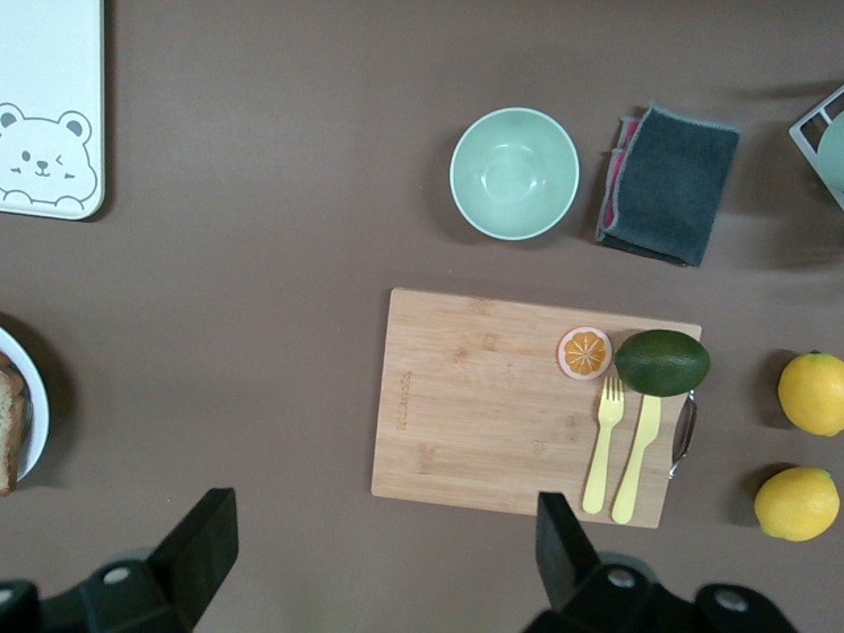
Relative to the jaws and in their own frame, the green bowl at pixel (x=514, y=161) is 10 cm right, 18 cm up and 37 cm forward.
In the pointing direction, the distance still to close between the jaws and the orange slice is 37 cm.
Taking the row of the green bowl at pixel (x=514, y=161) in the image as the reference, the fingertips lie below it.
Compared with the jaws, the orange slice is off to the right.
